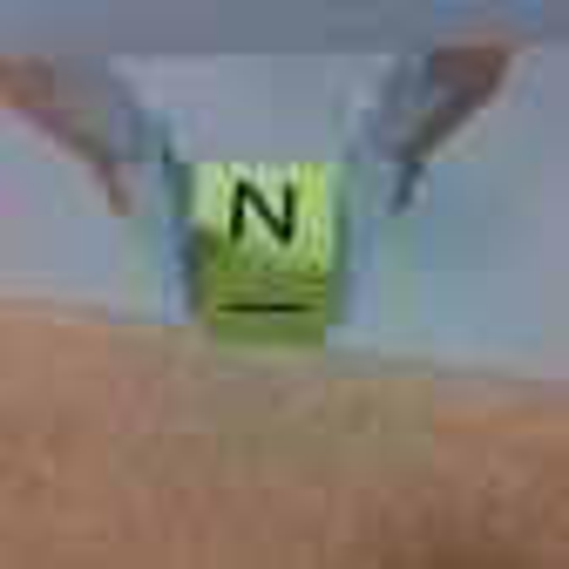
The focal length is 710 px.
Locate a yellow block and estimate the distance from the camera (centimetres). (267, 254), 18.3 centimetres
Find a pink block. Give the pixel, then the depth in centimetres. No pink block visible
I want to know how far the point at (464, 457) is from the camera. 34.8 centimetres
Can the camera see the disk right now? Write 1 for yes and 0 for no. 0
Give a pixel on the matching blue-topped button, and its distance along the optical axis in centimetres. Matching blue-topped button not found
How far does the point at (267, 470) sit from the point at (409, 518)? 7.1 centimetres
